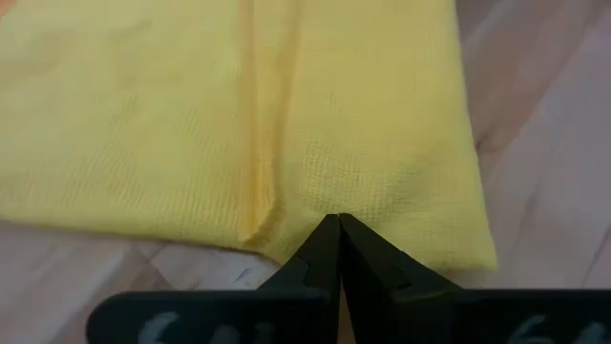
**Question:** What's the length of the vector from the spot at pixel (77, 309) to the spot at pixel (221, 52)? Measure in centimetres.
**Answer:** About 11 centimetres, straight-line.

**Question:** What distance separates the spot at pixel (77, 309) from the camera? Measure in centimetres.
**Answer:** Approximately 10 centimetres.

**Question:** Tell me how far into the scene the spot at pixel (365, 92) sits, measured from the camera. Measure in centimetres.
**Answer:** Looks like 13 centimetres.

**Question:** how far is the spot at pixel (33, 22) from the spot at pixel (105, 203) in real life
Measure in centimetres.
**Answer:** Somewhere around 10 centimetres.

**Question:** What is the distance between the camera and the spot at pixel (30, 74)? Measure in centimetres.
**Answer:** Around 13 centimetres.

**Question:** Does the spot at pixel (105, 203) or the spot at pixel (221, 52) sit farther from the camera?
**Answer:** That would be the spot at pixel (221, 52).

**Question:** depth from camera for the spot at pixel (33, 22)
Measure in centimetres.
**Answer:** I'd estimate 14 centimetres.

